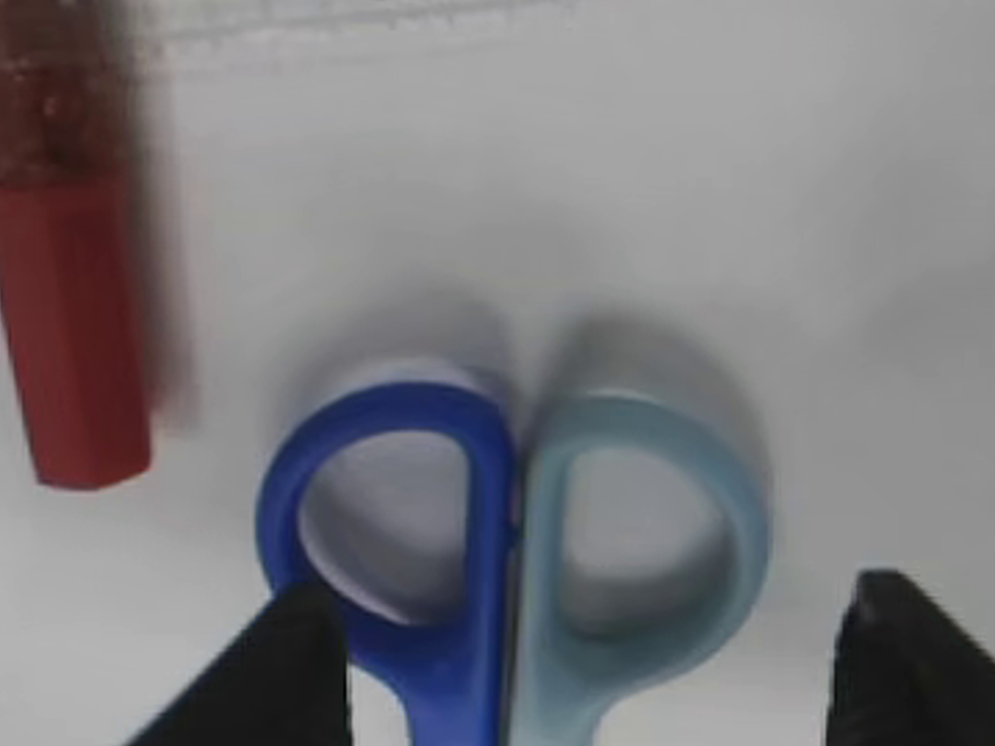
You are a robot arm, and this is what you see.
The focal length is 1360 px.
Would a person facing the camera see the red glue stick located at (37, 189) to the right of the blue scissors located at (508, 605)? Return JSON.
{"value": "yes"}
If the gripper slid straight sideways into the red glue stick located at (37, 189), which side of the red glue stick located at (37, 189), as the camera sees it, would not take the hit, right or left? Return JSON.
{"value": "left"}
With y pointing up, when moving the mouse from the red glue stick located at (37, 189) to the blue scissors located at (508, 605), is the vertical offset negative or positive? Return JSON.
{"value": "negative"}
